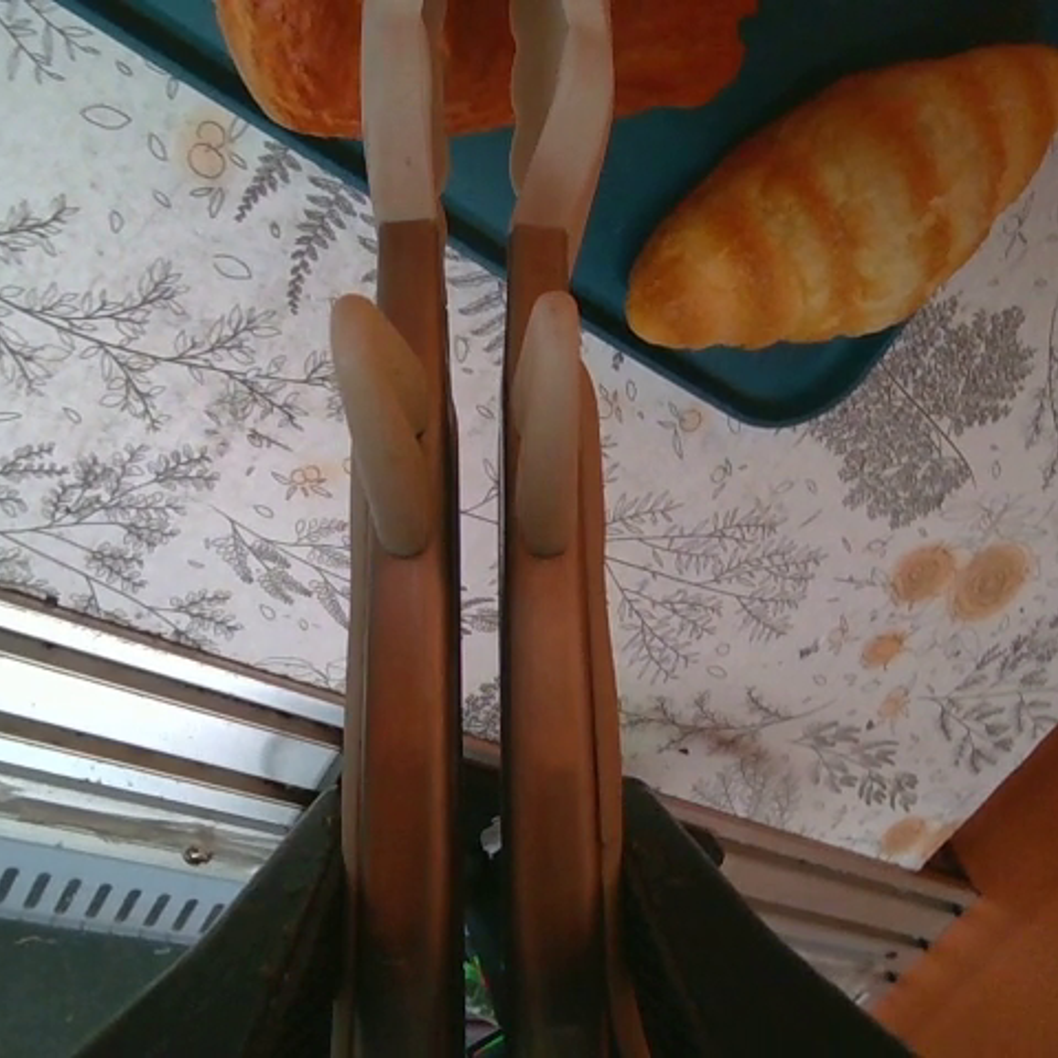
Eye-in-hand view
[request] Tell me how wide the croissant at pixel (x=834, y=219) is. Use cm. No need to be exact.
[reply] Approx. 6cm.
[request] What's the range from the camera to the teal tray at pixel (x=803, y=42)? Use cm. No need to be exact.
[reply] Approx. 23cm.
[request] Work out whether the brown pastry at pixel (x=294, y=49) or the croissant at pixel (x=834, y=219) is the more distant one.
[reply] The croissant.
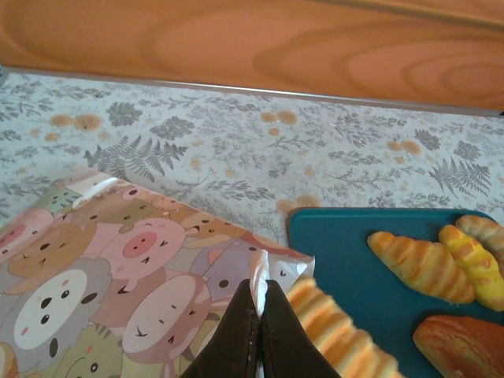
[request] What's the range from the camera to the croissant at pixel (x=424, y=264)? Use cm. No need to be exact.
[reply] Approx. 40cm.
